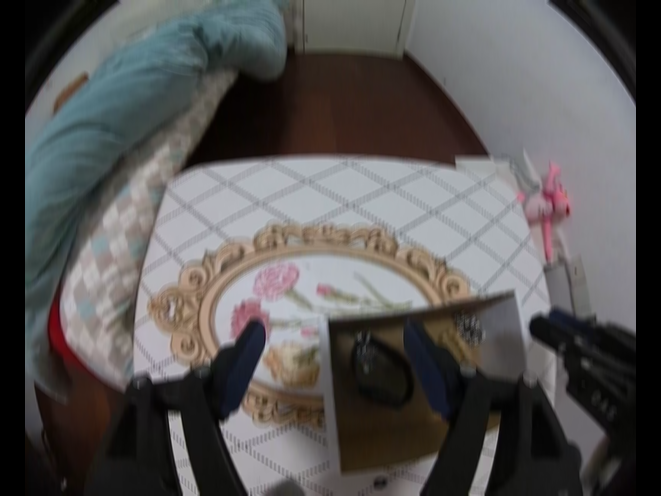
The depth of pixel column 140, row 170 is 261 millimeters.
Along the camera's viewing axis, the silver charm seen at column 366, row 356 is 203 millimeters out.
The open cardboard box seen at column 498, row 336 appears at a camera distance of 184 millimeters.
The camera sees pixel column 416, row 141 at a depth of 974 millimeters.
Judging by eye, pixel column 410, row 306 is 230 millimeters from the camera.
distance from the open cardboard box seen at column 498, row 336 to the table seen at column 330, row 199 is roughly 242 millimeters
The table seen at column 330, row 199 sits 271 millimeters from the camera.
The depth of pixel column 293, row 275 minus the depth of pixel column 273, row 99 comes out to -814 millimeters.
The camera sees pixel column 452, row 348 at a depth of 209 millimeters.
